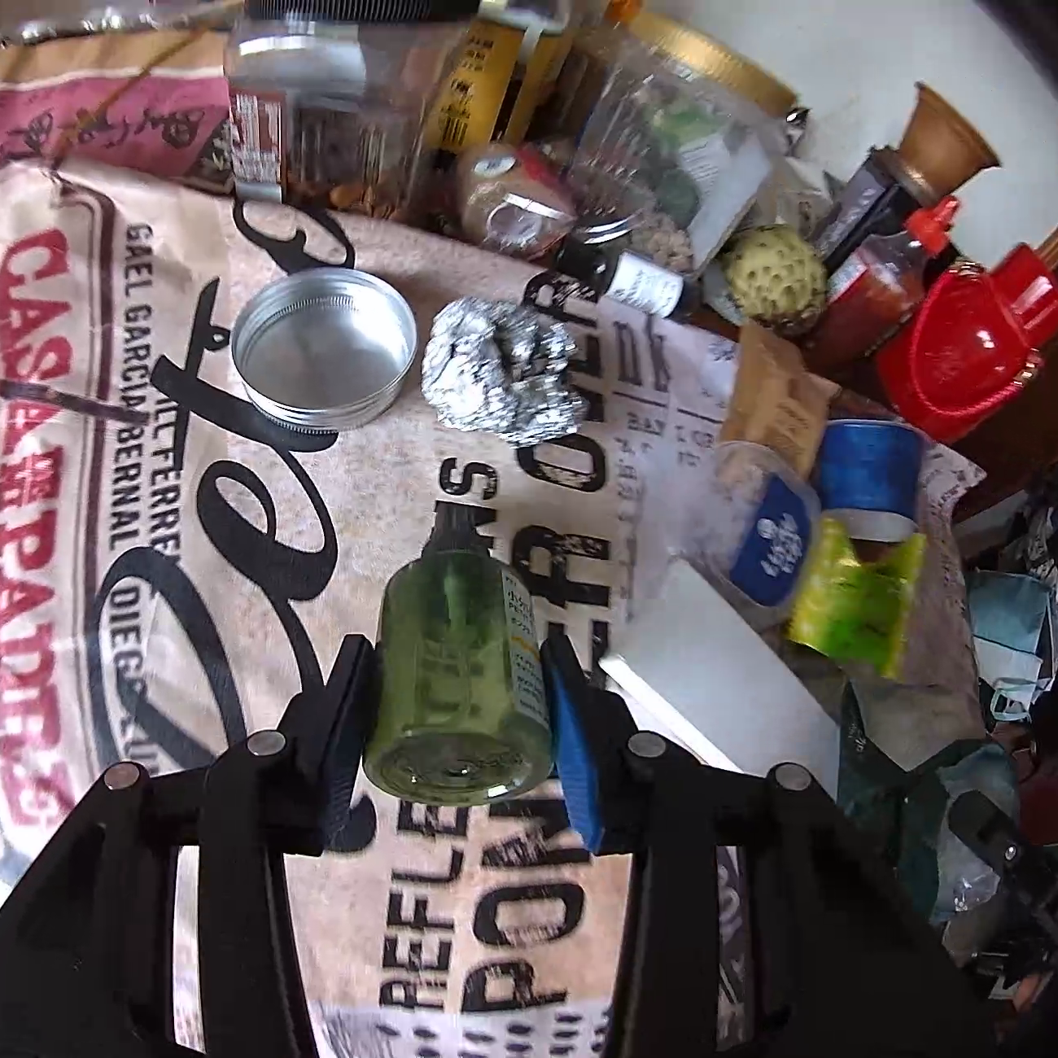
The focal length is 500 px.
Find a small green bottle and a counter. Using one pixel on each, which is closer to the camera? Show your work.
Small green bottle: at (458, 660), depth: about 9.7 cm
Counter: at (51, 489), depth: about 14.4 cm
Depths: 9.7 < 14.4
Closer to the camera: small green bottle
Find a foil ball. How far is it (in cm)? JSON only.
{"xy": [503, 371], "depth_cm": 15.9}
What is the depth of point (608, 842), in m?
0.063
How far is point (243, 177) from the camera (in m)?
0.151
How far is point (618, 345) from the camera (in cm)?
22.0
